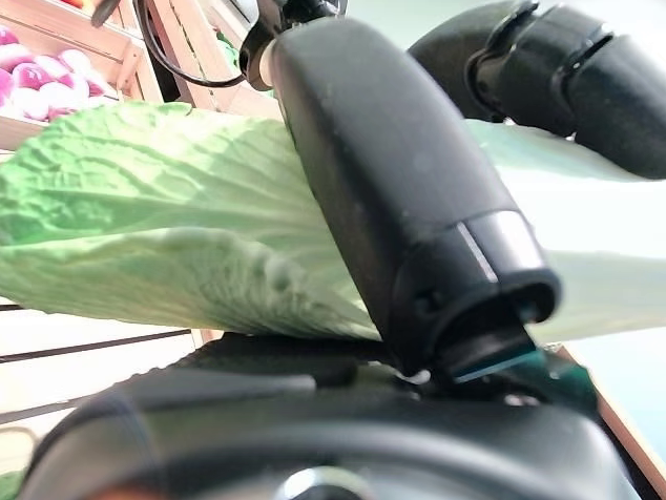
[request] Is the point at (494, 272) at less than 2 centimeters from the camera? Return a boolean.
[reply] false
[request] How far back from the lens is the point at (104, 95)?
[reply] 75.9 centimeters
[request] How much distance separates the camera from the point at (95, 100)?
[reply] 72.0 centimeters
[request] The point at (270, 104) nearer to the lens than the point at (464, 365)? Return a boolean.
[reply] false
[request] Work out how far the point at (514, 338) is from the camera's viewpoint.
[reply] 6.0 centimeters
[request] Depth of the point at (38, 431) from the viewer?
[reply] 37.1 centimeters
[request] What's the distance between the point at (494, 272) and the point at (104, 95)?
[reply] 99.1 centimeters
